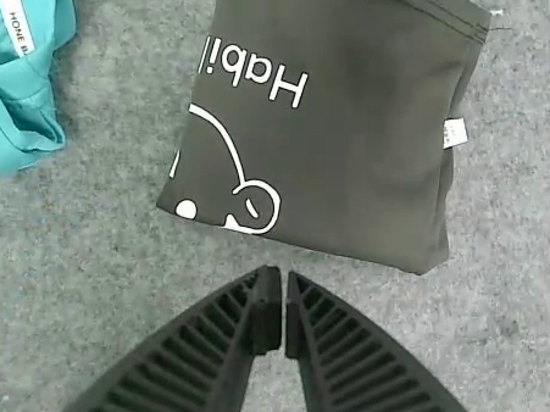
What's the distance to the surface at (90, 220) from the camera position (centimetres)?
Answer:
Its depth is about 28.8 cm.
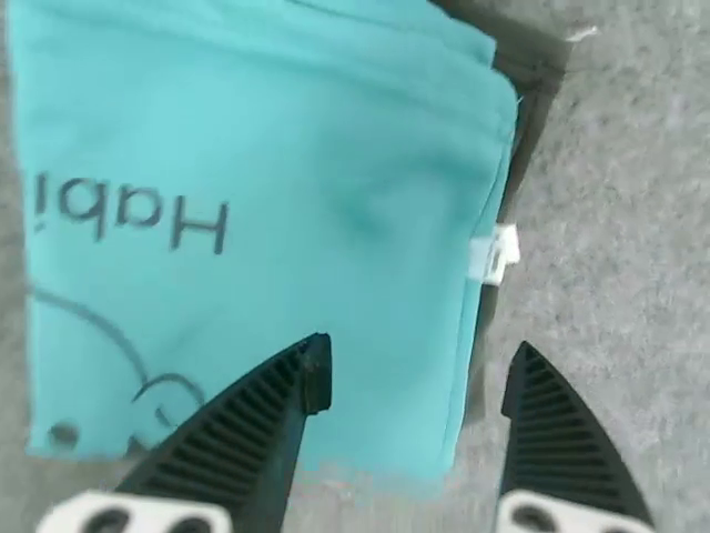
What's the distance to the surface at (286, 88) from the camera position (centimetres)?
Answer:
Its depth is about 15.5 cm.
